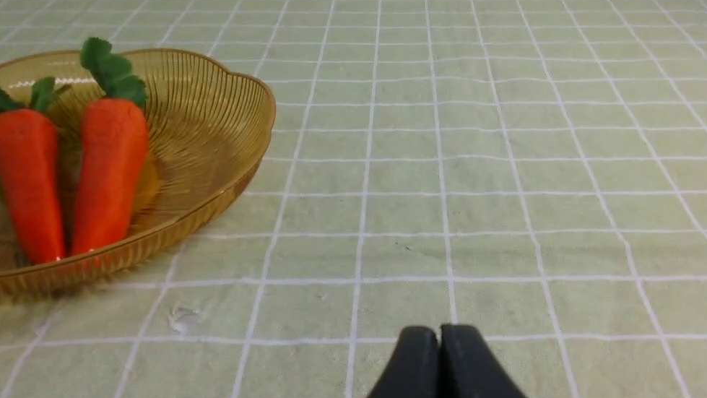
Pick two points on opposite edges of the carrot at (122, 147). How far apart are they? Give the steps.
Physical span ≈ 3.7 cm
Opposite edges: (82, 146), (148, 149)
Apparent span = √((148 - 82)² + (149 - 146)²) = 66 px
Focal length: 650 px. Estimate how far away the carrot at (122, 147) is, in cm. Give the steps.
Depth = focal length × physical span / apparent span = 650 × 3.7 / 66 = 36.4 cm
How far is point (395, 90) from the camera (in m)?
0.527
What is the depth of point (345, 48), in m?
0.597
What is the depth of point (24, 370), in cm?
28.9
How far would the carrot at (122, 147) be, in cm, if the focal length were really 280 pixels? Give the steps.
Depth = focal length × physical span / apparent span = 280 × 3.7 / 66 = 15.7 cm
